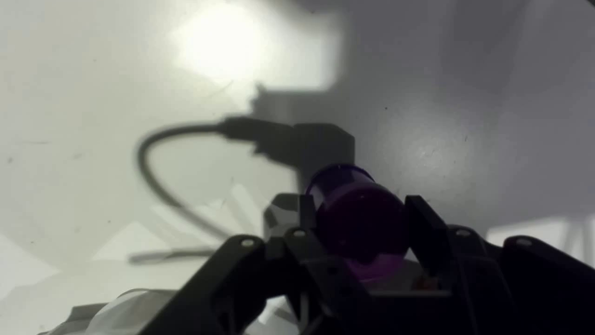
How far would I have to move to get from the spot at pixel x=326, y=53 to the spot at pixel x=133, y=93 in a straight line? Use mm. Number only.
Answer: 115
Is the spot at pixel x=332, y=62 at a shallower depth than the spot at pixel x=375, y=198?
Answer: no
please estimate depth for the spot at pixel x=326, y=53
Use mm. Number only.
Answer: 199
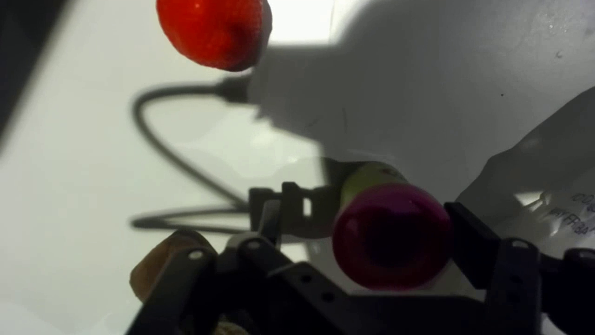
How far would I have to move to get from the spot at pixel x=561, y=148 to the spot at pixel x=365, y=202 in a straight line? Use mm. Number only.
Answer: 125
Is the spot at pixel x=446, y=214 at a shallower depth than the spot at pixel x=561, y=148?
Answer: yes
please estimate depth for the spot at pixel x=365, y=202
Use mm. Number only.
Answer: 139
